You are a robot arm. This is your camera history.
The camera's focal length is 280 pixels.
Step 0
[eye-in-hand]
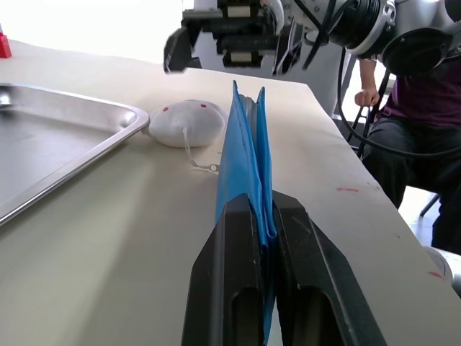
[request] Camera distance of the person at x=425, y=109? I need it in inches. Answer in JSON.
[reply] {"estimate_in": 38.8}
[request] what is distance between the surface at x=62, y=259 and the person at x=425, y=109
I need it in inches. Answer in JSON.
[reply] {"estimate_in": 46.0}
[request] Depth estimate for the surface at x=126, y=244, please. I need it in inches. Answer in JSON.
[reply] {"estimate_in": 6.6}
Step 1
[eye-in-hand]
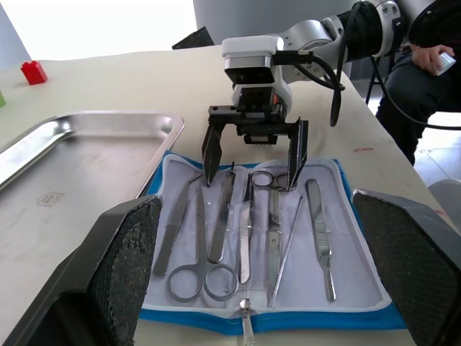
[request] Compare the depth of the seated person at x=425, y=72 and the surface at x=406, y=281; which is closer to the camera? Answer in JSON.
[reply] {"estimate": "surface at x=406, y=281"}
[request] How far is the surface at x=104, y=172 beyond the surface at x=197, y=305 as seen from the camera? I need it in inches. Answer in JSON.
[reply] {"estimate_in": 5.7}
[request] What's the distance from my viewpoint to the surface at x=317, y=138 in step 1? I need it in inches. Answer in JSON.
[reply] {"estimate_in": 12.9}
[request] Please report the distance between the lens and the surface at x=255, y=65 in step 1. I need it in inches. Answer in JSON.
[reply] {"estimate_in": 9.0}
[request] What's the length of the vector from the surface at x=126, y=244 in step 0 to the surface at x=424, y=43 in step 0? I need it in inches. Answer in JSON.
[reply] {"estimate_in": 13.5}
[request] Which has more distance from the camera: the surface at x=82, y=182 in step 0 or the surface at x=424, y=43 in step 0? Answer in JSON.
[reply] {"estimate": "surface at x=424, y=43 in step 0"}
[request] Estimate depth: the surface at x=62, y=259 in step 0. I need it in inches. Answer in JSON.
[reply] {"estimate_in": 6.0}
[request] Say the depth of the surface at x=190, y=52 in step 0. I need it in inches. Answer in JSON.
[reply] {"estimate_in": 9.7}
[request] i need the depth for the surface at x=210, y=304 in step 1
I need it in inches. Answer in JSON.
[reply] {"estimate_in": 7.0}
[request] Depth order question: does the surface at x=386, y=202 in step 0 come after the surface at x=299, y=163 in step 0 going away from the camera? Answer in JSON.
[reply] {"estimate": false}
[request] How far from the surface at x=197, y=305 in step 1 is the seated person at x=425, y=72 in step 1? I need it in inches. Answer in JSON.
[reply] {"estimate_in": 38.4}
